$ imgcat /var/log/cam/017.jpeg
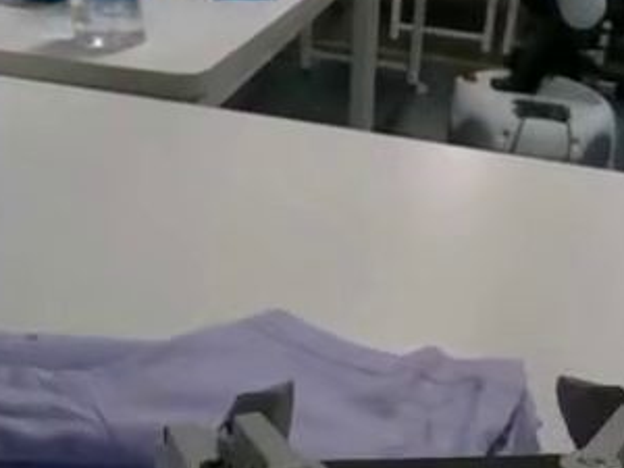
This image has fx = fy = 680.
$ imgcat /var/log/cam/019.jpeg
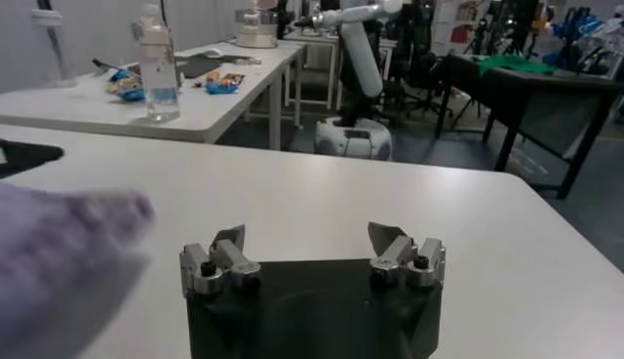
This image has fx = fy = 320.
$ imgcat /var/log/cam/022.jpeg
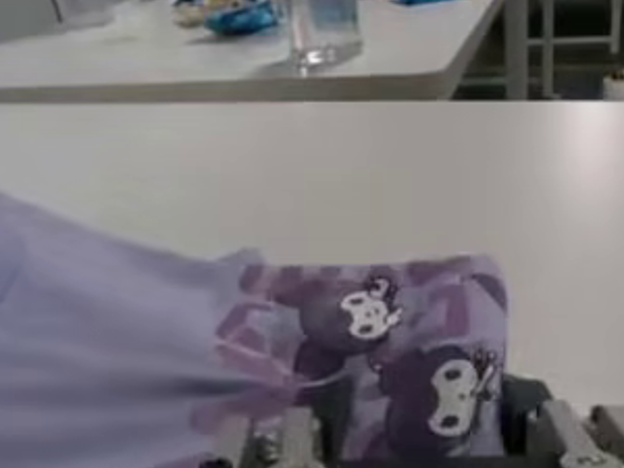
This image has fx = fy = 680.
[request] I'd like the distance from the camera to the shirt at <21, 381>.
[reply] about 27.5 cm
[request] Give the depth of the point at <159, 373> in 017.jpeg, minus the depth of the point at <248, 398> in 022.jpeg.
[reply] 7.6 cm
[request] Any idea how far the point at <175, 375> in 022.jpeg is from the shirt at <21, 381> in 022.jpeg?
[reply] about 5.5 cm
